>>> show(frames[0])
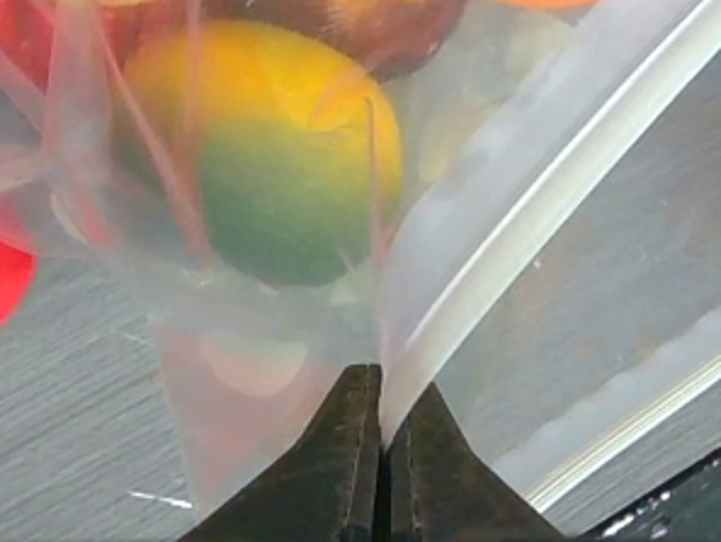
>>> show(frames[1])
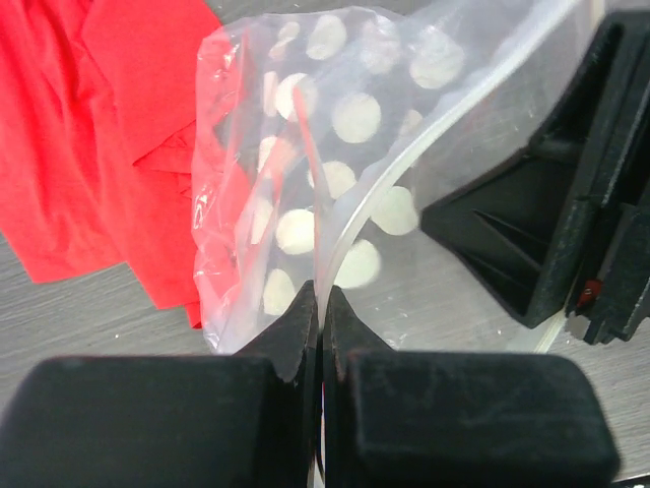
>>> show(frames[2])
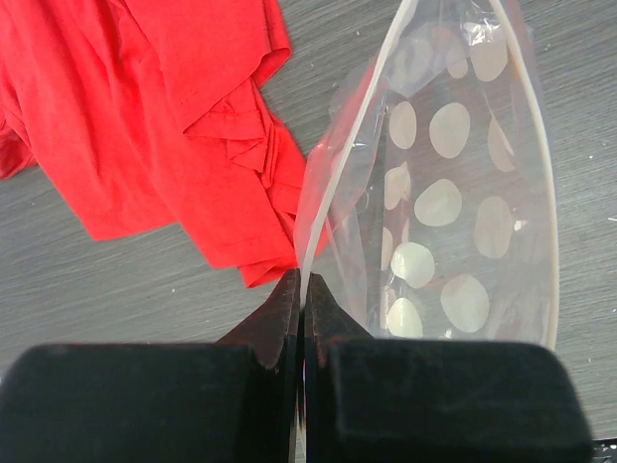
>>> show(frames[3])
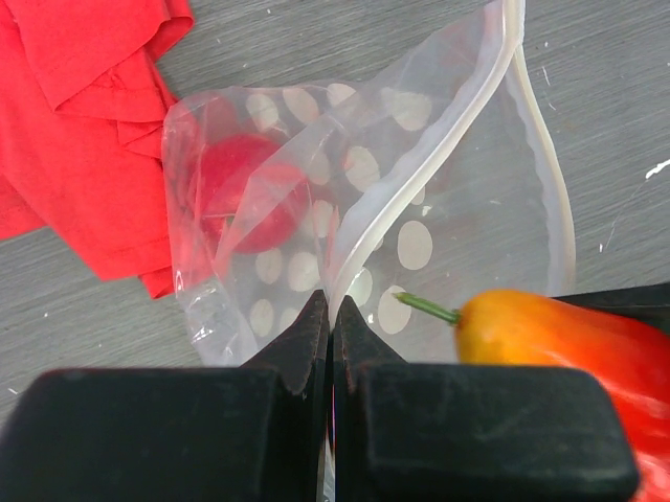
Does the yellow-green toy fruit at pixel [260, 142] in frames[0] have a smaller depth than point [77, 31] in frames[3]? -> yes
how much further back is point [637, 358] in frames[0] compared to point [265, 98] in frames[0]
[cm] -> 18.5 cm
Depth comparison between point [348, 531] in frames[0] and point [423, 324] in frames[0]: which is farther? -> point [423, 324] in frames[0]
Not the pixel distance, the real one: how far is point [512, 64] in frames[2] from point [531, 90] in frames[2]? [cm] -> 2.4 cm
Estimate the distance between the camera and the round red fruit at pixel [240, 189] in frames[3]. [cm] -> 30.1 cm
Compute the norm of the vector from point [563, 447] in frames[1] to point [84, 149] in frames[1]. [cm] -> 39.8 cm
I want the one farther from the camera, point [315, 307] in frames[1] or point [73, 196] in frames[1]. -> point [73, 196] in frames[1]
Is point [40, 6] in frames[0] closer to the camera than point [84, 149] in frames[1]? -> yes
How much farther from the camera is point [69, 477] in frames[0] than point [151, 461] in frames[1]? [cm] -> 30.7 cm
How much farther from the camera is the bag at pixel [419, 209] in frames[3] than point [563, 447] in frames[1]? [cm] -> 32.3 cm
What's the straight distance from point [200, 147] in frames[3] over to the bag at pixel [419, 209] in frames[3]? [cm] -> 18.3 cm
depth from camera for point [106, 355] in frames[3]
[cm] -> 33.0 cm
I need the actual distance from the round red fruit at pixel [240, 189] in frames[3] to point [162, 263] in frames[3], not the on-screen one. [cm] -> 8.0 cm
